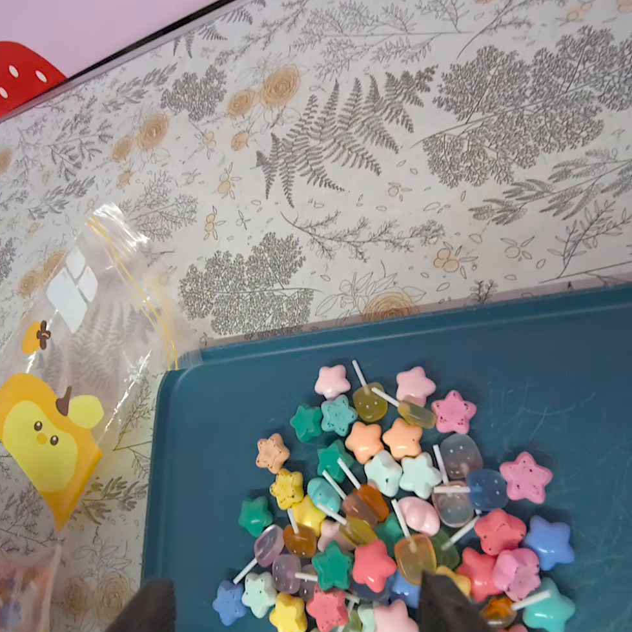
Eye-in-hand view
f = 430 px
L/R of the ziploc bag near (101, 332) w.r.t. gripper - left
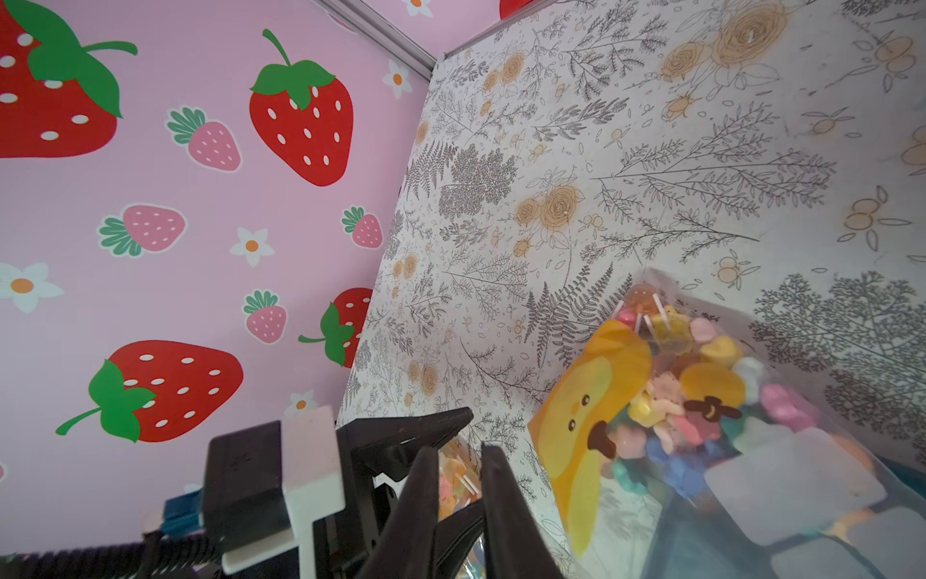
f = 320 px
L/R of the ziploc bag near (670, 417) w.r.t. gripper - right
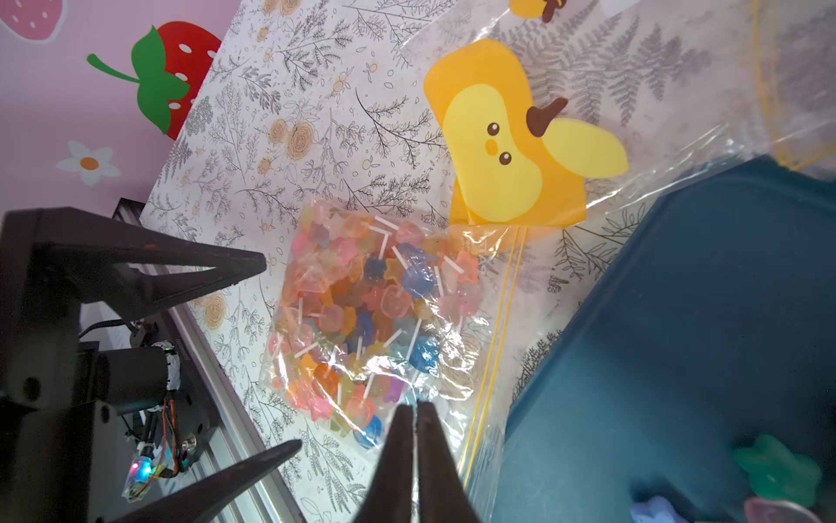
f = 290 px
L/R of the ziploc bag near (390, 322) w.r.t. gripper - left
